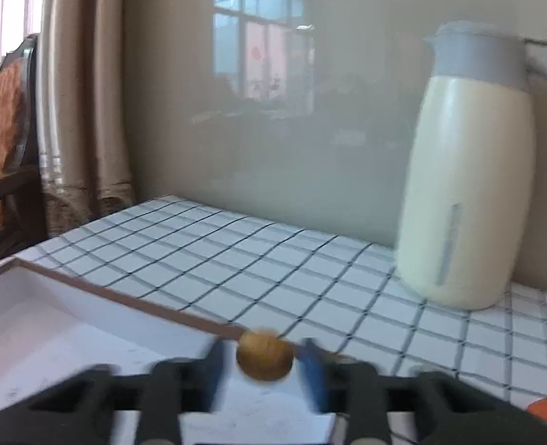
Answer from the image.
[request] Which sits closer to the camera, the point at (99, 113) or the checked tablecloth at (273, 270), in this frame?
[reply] It looks like the checked tablecloth at (273, 270) is nearer.
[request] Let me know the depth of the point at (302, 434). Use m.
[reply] Maybe 0.192 meters.
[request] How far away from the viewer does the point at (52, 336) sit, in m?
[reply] 0.262 meters.
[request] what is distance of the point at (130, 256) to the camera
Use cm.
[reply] Roughly 42.4 centimeters from the viewpoint.
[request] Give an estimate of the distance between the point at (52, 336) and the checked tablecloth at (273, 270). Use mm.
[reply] About 241 millimeters apart.
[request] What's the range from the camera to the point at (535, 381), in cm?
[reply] The point at (535, 381) sits about 22.0 centimeters away.
